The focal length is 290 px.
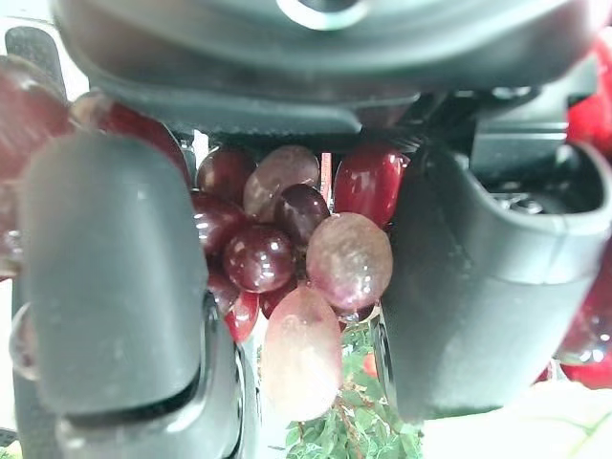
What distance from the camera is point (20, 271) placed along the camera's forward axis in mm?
69

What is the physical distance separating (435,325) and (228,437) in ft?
0.186

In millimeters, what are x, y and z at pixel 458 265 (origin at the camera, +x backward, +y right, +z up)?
(-55, 26, -5)

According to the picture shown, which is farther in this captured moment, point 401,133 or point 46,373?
point 401,133

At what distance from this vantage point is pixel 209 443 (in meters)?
0.061

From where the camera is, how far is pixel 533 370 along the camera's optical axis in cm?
6.7

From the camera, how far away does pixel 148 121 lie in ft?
0.230

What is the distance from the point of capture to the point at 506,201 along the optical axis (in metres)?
0.051

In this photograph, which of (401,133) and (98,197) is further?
(401,133)

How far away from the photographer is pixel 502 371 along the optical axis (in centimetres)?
6.7

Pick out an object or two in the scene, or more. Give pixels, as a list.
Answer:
- berries (287, 249)

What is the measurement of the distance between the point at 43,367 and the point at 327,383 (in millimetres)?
61

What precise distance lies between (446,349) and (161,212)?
6.4 centimetres

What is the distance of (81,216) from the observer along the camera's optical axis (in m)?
0.045

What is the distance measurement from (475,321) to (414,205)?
1.06 inches

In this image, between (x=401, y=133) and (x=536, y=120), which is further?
(x=401, y=133)

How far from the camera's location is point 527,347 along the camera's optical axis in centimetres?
6.2

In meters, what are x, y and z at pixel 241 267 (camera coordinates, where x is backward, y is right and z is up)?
(-0.075, -0.021, -0.007)
